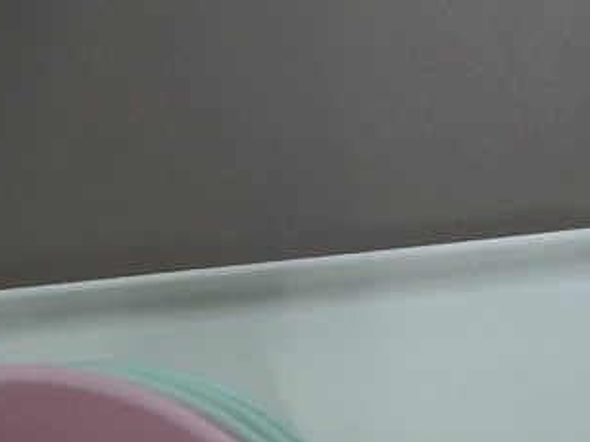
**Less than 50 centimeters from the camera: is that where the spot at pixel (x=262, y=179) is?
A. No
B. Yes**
B

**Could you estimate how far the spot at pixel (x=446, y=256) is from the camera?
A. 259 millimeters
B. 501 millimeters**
A

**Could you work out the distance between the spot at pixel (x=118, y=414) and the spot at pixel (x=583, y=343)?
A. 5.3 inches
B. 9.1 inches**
A

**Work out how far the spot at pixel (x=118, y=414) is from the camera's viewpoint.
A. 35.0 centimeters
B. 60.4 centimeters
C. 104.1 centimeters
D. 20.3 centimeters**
D

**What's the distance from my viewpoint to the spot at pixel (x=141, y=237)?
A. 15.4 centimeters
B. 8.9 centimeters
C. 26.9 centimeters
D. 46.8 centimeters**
C

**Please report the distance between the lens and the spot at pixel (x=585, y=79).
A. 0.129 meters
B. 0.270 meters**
B

